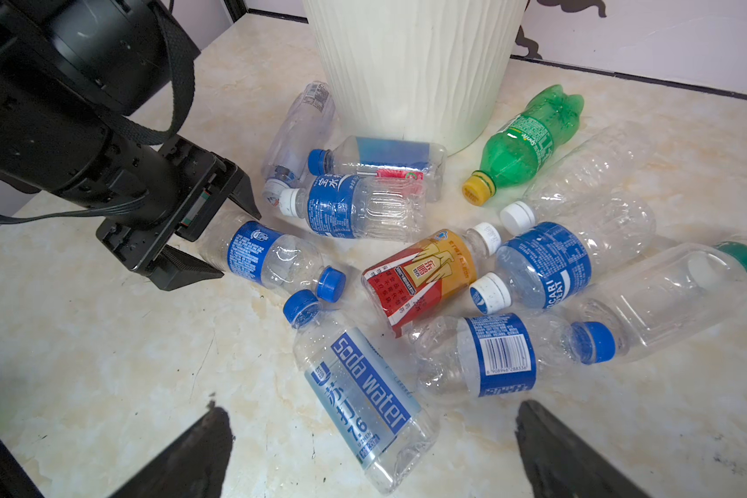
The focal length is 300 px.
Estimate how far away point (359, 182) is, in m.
0.307
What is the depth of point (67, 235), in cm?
40.4
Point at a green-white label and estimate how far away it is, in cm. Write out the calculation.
Pixel: (524, 127)
Edges: (515, 118), (549, 156)
Span in pixels = √((549 - 515)² + (156 - 118)²) = 51 px
Real span ≈ 5.3 cm
Depth = focal length · real span / span in pixels = 300 · 5.3 / 51 = 31.2 cm
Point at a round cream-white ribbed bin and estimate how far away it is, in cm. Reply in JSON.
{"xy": [413, 57], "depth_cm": 26.5}
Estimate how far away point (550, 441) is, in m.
0.077
